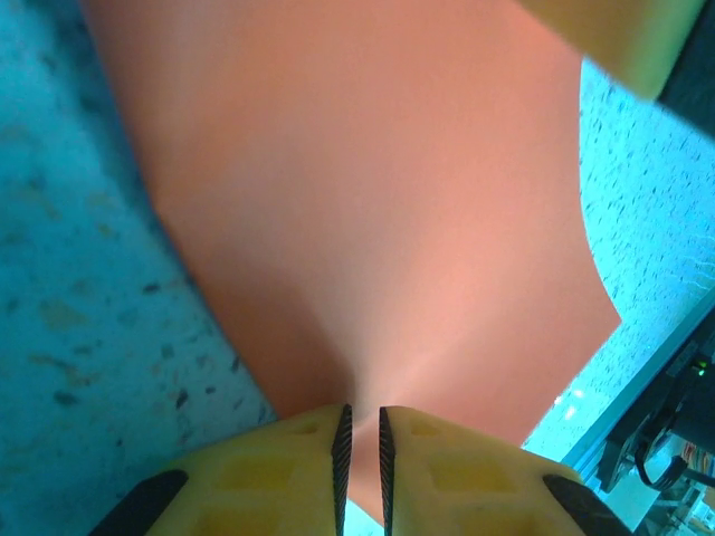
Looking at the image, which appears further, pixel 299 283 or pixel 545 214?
pixel 545 214

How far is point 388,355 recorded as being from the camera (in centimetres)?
9.3

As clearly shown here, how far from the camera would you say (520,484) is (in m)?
0.061

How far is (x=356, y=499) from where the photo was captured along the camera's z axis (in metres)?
0.109

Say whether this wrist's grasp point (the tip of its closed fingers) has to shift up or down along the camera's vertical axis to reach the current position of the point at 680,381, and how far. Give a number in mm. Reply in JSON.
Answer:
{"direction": "down", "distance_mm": 50}

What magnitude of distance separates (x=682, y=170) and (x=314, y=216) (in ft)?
0.586

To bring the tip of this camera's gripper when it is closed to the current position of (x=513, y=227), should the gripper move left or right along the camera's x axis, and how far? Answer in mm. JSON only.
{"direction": "right", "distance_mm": 37}

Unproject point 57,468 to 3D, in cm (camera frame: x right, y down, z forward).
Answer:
(-4.0, 2.7, 5.8)

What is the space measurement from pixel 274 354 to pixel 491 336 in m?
0.070

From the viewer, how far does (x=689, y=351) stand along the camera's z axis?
33.1cm

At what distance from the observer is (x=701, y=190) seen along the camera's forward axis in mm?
205

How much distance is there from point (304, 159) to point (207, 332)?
0.029m

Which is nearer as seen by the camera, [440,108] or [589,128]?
[440,108]

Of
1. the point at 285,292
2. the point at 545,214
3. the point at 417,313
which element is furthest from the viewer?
the point at 545,214

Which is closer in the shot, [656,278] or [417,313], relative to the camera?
[417,313]

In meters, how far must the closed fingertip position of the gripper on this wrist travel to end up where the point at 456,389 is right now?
0.037

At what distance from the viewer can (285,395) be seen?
79 mm

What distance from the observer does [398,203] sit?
7.9cm

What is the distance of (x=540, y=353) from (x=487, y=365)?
0.035 m

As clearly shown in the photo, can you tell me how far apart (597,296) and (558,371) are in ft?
0.108

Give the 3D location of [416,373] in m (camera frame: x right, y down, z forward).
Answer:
(0.014, 0.025, 0.103)

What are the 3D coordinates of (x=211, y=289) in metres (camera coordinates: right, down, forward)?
(-0.021, 0.003, 0.062)

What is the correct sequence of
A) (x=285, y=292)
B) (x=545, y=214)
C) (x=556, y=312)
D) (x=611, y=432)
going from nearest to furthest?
(x=285, y=292) → (x=545, y=214) → (x=556, y=312) → (x=611, y=432)

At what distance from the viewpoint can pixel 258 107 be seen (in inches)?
2.20

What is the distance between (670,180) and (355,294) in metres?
0.160

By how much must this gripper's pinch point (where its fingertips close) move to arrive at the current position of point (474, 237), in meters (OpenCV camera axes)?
(0.025, -0.041, 0.005)

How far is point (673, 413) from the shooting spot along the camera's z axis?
31.2 cm
